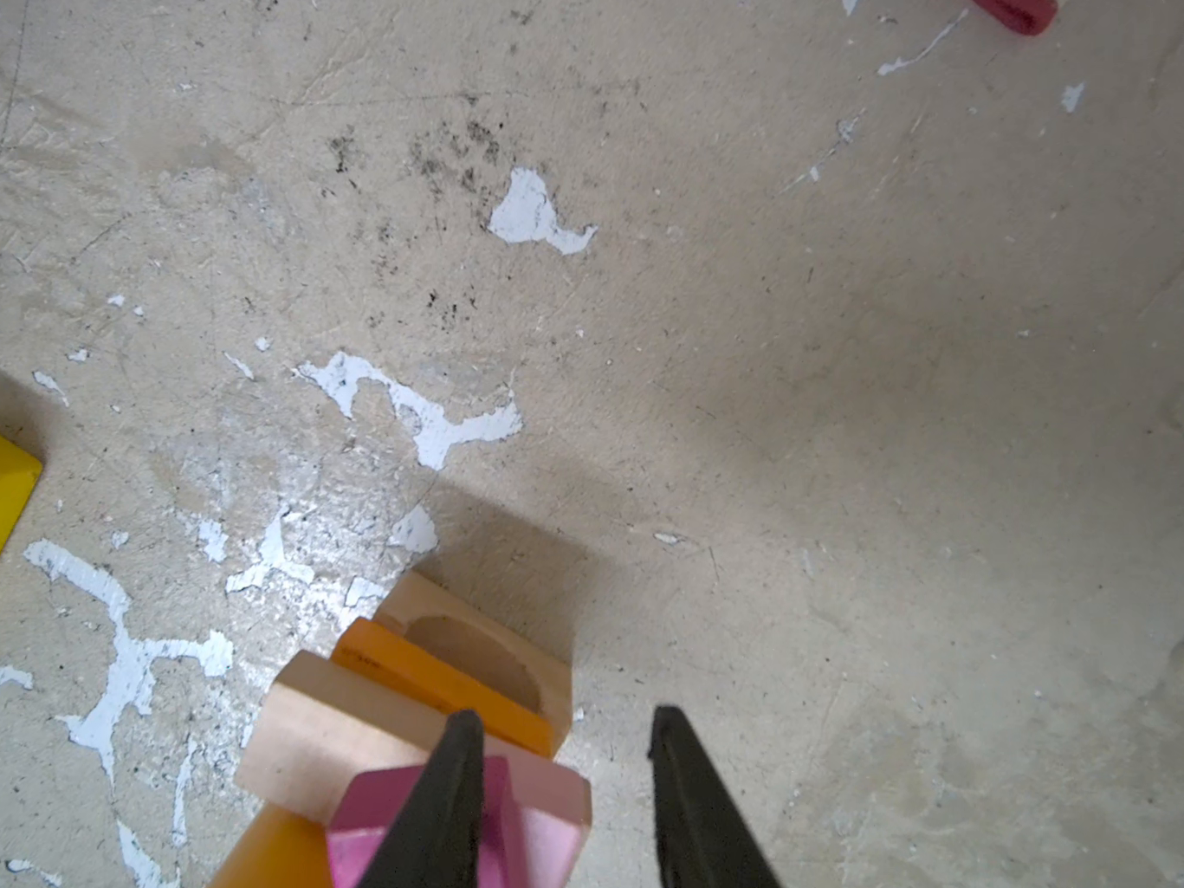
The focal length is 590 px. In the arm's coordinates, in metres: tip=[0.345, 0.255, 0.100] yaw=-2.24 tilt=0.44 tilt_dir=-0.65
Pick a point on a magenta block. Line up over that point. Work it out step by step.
Magenta block: at (514, 851)
Spot straight below the gripper: (560, 579)
Gap right in the image ~ -0.008 m
Gap up in the image ~ -0.019 m
Image right, in the arm's axes = (cos(yaw), sin(yaw)) = (cos(-2.24), sin(-2.24)) = (-0.620, -0.784)
Image up, in the arm's axes = (-sin(yaw), cos(yaw)) = (0.784, -0.620)
Move = gap right * image right + gap up * image up = -0.008 * (-0.620, -0.784) + (-0.019) * (0.784, -0.620) = (-0.010, 0.018) m
Target = tip + move = (0.345, 0.255) + (-0.010, 0.018) = (0.335, 0.273) m
Distance to move = sqrt((-0.010)**2 + 0.018**2) = 0.021 m
Lined up before moving (within 0.02 m)? 0.021 >= 0.02, so no
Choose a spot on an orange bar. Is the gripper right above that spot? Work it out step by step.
Orange bar: at (444, 686)
Spot straight below the gripper: (560, 579)
Gap right in the image ~ -0.028 m
Gap up in the image ~ -0.013 m
Image right, in the arm's axes = (cos(yaw), sin(yaw)) = (cos(-2.24), sin(-2.24)) = (-0.620, -0.784)
Image up, in the arm's axes = (-sin(yaw), cos(yaw)) = (0.784, -0.620)
Move = gap right * image right + gap up * image up = -0.028 * (-0.620, -0.784) + (-0.013) * (0.784, -0.620) = (0.007, 0.030) m
Target = tip + move = (0.345, 0.255) + (0.007, 0.030) = (0.352, 0.285) m
Distance to move = sqrt(0.007**2 + 0.030**2) = 0.031 m
Lined up (within 0.02 m)? 0.031 >= 0.02, so no
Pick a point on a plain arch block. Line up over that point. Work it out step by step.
Plain arch block: at (479, 643)
Spot straight below the gripper: (560, 579)
Gap right in the image ~ -0.023 m
Gap up in the image ~ -0.013 m
Image right, in the arm's axes = (cos(yaw), sin(yaw)) = (cos(-2.24), sin(-2.24)) = (-0.620, -0.784)
Image up, in the arm's axes = (-sin(yaw), cos(yaw)) = (0.784, -0.620)
Move = gap right * image right + gap up * image up = -0.023 * (-0.620, -0.784) + (-0.013) * (0.784, -0.620) = (0.004, 0.026) m
Target = tip + move = (0.345, 0.255) + (0.004, 0.026) = (0.349, 0.281) m
Distance to move = sqrt(0.004**2 + 0.026**2) = 0.026 m
Lined up before moving (within 0.02 m)? 0.026 >= 0.02, so no
